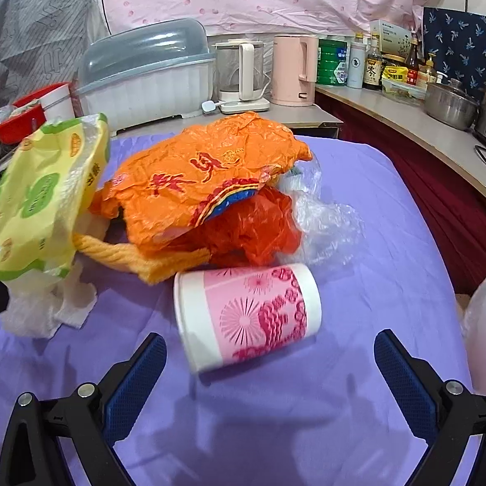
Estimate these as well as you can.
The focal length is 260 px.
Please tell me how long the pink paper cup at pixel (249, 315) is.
8.5 cm

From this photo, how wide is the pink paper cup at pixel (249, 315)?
5.5 cm

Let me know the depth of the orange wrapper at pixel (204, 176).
14.8 cm

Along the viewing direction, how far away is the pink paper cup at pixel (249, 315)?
14.0 cm

